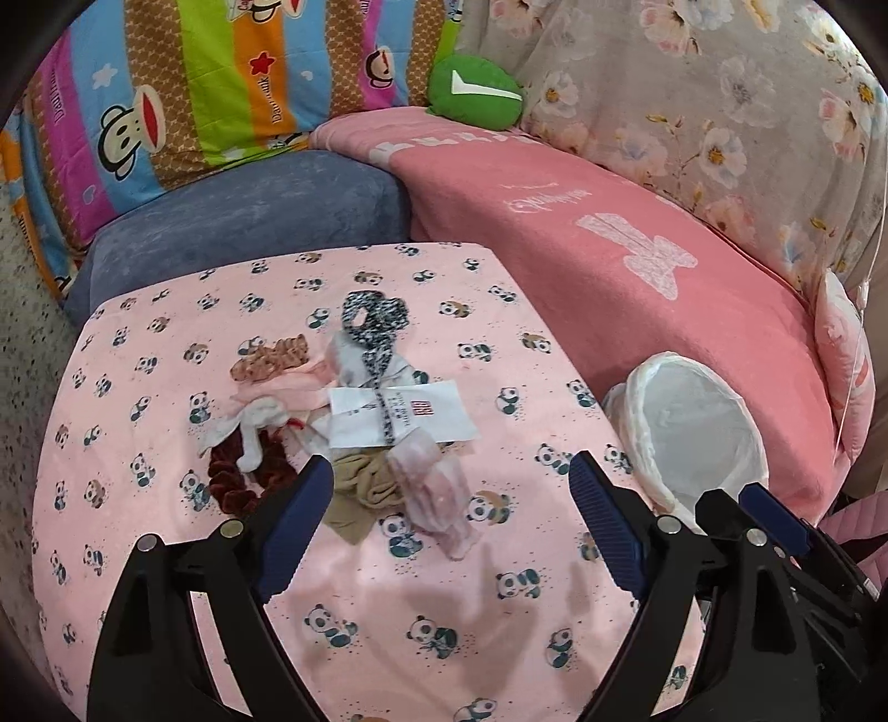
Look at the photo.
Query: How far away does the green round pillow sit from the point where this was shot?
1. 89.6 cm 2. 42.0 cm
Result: 1.
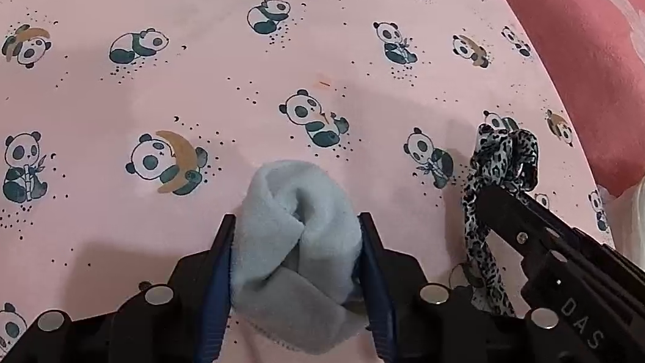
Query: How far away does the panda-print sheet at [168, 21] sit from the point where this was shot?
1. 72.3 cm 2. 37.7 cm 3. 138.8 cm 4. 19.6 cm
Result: 4.
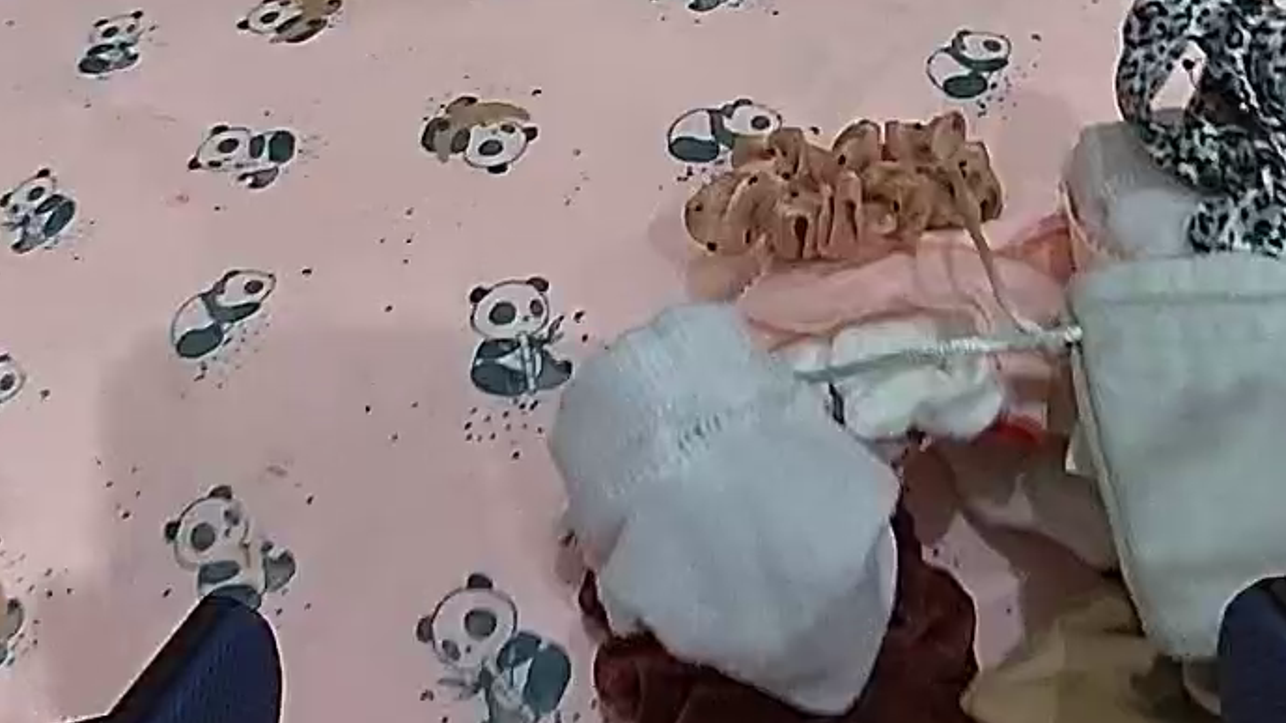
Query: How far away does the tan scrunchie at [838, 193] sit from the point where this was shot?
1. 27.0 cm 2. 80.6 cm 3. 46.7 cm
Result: 1.
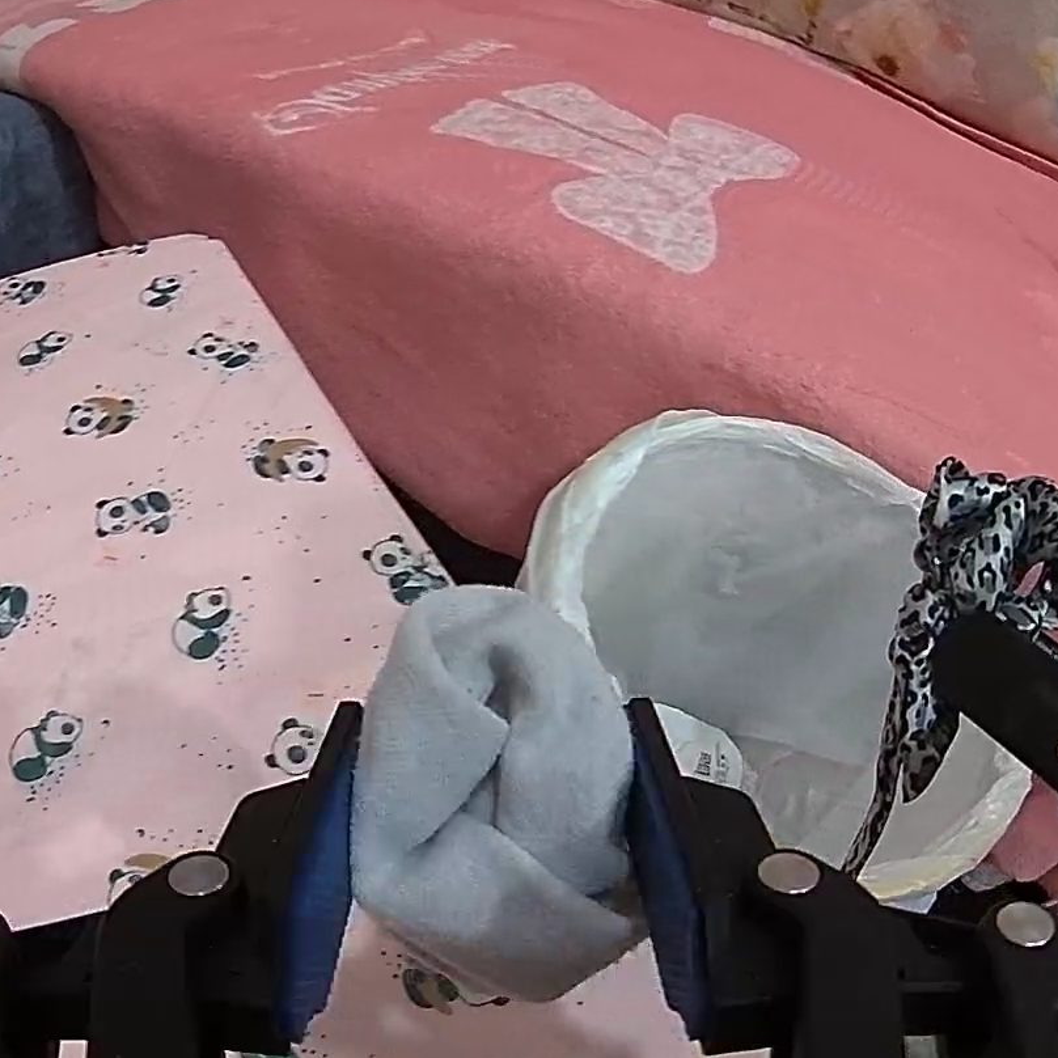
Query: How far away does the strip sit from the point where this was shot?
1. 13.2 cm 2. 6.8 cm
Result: 1.
